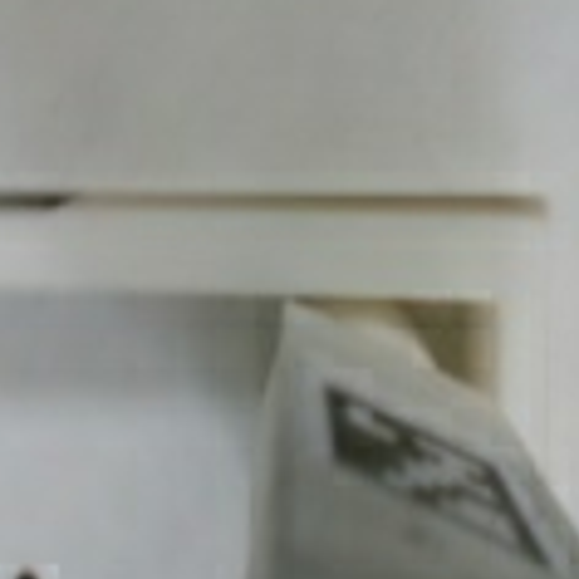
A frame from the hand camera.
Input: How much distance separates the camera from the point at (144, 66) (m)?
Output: 0.110
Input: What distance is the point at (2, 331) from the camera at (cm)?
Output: 13.9
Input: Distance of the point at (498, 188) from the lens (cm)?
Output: 11.0
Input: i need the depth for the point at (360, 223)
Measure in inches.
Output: 4.4
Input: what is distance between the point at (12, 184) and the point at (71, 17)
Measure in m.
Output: 0.016
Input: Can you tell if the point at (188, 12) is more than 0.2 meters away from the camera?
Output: No.
